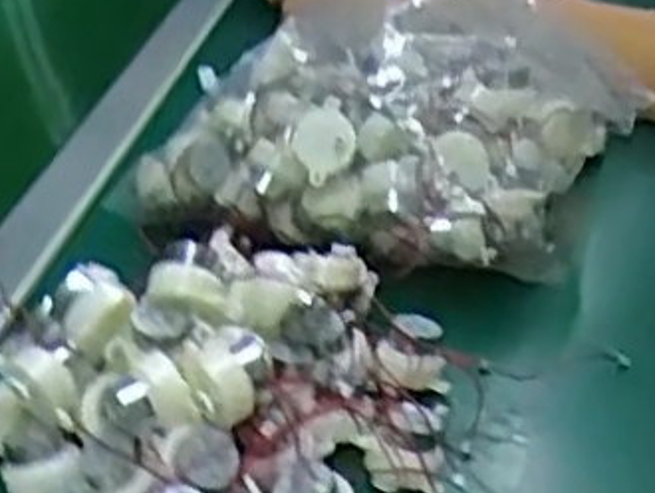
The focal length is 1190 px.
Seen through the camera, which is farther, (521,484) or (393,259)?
(393,259)

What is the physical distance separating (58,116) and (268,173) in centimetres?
119.7

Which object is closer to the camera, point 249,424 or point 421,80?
point 249,424

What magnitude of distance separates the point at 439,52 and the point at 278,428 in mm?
243

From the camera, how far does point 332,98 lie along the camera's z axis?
0.602m

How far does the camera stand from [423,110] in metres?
0.602

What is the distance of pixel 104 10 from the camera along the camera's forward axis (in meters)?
1.483

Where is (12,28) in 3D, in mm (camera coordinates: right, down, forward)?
(-424, -293, 1644)

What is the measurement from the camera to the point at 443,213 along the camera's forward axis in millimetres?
585

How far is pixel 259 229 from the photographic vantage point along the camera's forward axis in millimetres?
661

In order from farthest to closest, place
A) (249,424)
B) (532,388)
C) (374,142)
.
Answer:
1. (374,142)
2. (532,388)
3. (249,424)

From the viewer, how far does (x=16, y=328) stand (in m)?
0.540

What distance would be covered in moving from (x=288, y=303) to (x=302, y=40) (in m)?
0.228

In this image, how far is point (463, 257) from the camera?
0.592 m

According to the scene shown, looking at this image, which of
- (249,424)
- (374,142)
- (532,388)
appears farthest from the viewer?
(374,142)

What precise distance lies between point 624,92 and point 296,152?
0.237 meters

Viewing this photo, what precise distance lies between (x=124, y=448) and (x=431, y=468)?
0.126 metres

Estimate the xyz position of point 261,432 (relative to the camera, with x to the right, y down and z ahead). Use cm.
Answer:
(-2.7, 7.5, 48.2)

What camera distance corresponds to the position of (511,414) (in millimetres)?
527

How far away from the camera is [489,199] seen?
23.19 inches

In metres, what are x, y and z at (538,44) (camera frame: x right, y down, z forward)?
(0.127, -0.121, 0.713)

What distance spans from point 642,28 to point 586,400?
1.008 feet

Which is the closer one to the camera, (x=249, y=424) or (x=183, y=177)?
(x=249, y=424)
